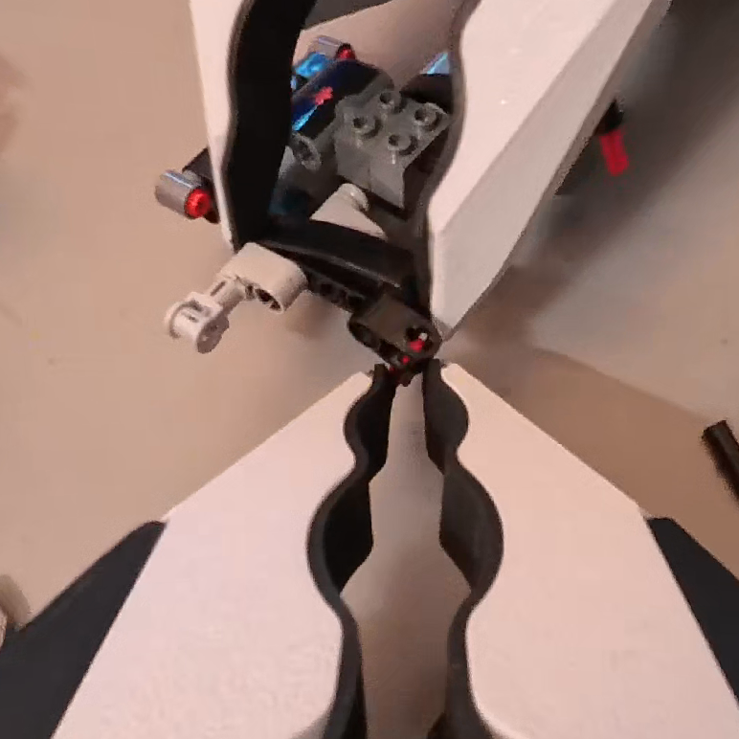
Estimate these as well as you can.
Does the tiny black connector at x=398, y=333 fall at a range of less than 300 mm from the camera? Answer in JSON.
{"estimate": true}
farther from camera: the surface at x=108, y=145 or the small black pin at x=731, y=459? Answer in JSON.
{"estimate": "surface at x=108, y=145"}
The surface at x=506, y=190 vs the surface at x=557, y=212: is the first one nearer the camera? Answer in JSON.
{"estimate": true}
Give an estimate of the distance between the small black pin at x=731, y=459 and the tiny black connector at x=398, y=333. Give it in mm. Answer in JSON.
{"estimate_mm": 72}
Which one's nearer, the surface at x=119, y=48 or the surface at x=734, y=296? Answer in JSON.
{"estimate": "surface at x=734, y=296"}
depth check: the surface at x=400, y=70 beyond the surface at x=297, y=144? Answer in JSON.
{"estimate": true}
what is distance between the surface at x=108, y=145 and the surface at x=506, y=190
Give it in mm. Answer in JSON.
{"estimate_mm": 121}
